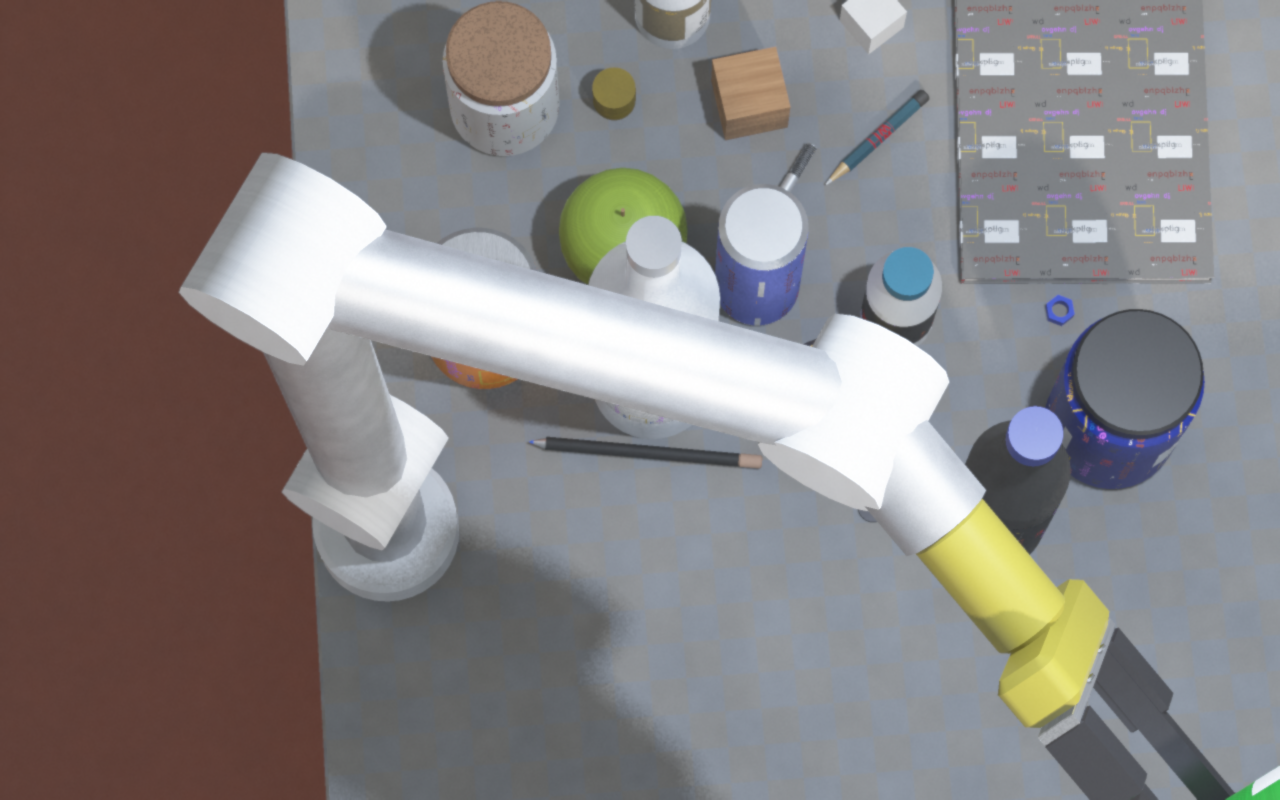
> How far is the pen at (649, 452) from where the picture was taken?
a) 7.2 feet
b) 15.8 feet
a
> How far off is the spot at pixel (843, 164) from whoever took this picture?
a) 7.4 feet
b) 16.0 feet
a
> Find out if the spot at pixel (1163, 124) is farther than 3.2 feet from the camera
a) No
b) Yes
b
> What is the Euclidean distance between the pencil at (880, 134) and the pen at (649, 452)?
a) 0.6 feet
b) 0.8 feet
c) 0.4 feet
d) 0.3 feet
b
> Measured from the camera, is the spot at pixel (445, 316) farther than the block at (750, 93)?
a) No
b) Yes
a
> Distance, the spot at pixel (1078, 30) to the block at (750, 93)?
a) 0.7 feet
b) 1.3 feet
a
